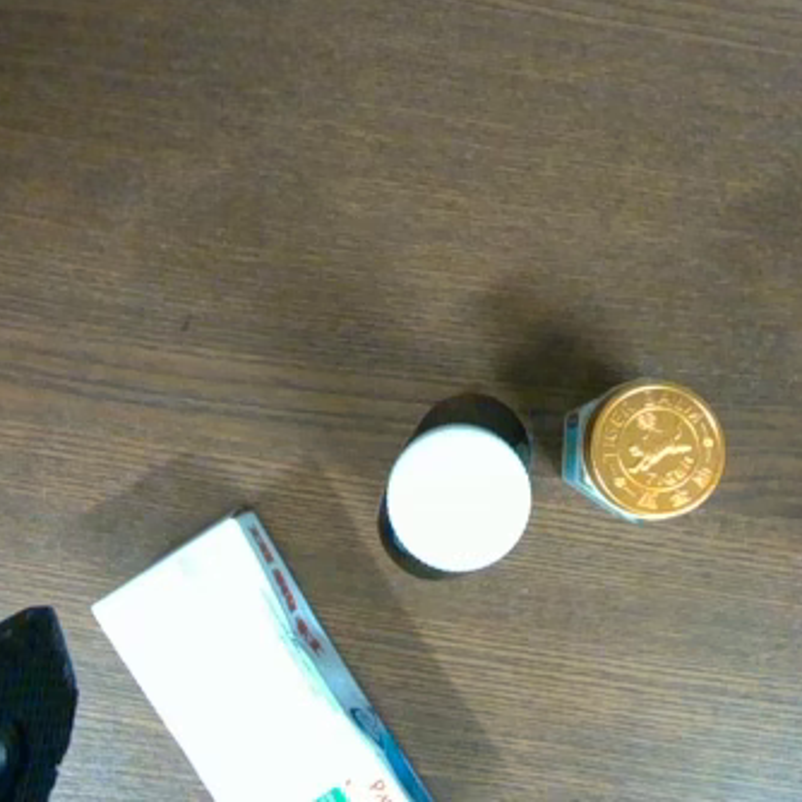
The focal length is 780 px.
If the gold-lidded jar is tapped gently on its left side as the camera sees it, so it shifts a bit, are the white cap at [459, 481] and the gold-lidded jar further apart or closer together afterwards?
Further apart
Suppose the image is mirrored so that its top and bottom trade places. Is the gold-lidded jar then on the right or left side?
Right
